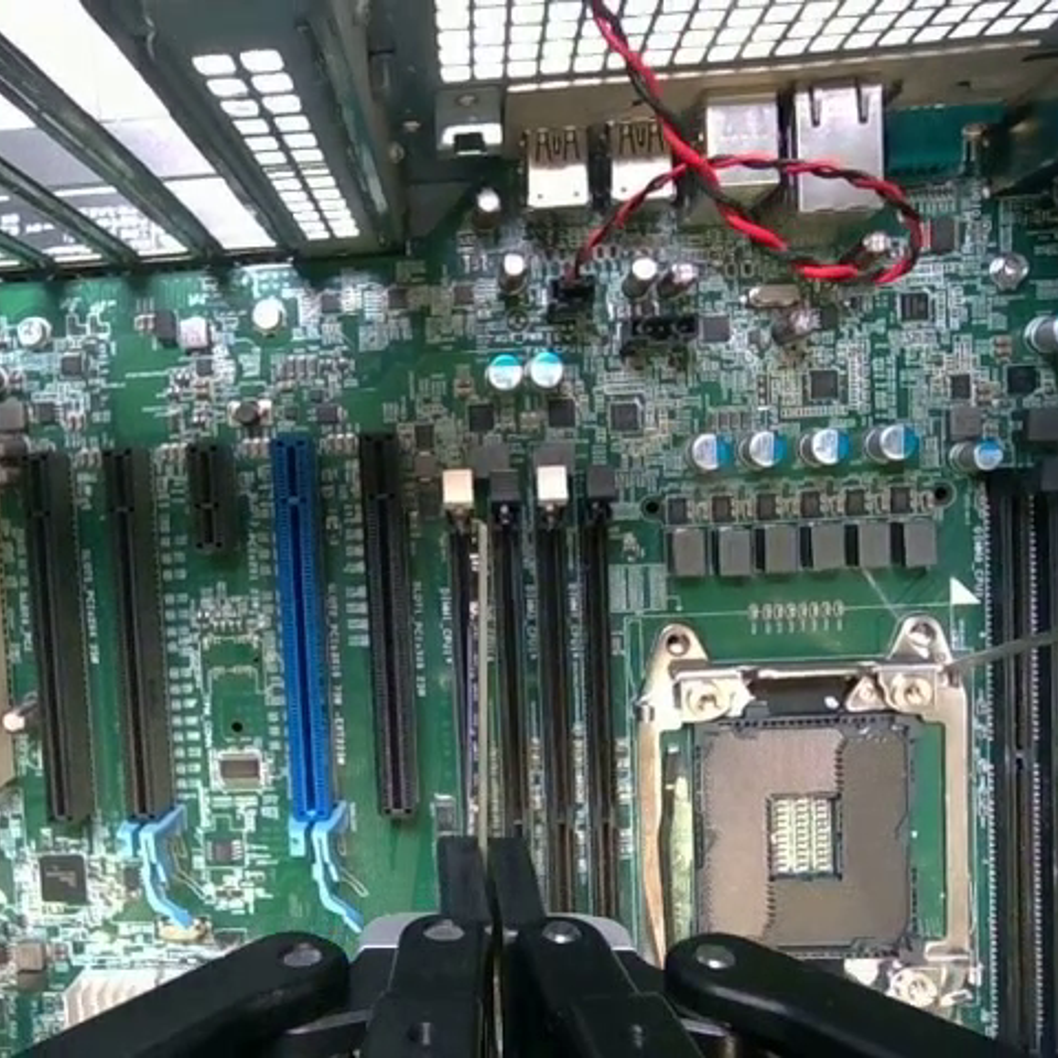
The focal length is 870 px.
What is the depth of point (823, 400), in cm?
20.1
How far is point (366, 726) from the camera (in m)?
0.21
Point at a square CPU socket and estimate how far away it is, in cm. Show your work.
Location: (801, 799)
Edges: (697, 837), (907, 834)
Size in pixels = sqrt((907 - 697)^2 + (837 - 834)^2) = 210 px
Real size: about 4.9 cm
Distance = focal length * real size / size in pixels = 870 * 4.9 / 210 = 20.3 cm
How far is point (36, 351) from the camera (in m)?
0.21
